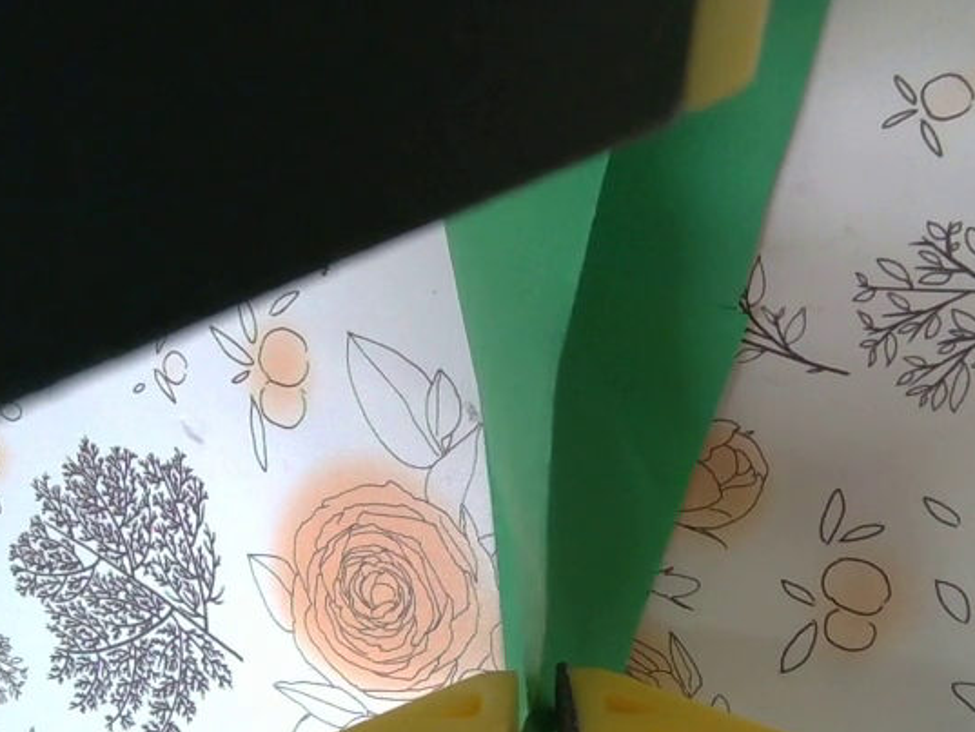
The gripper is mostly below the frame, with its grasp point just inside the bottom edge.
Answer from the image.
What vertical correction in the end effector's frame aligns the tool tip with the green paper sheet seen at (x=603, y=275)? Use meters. Move the gripper 0.049 meters up.
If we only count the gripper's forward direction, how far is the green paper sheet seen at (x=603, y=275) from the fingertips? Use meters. 0.032 meters more.
